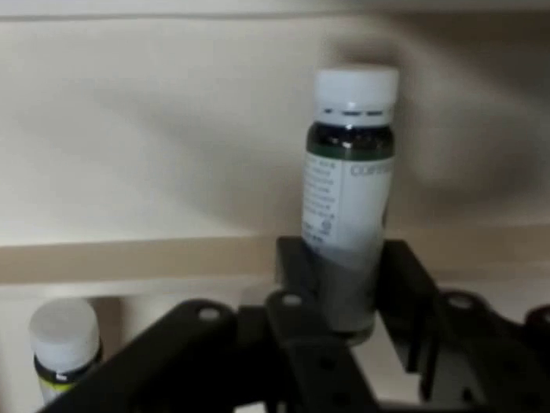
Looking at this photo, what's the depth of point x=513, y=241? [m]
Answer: 0.217 metres
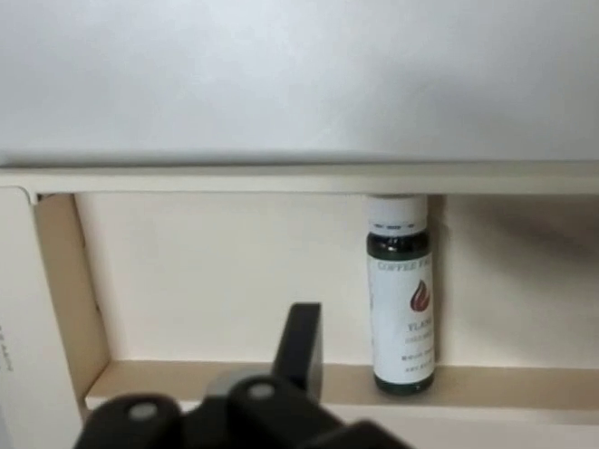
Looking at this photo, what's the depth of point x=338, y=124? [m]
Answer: 0.245 metres
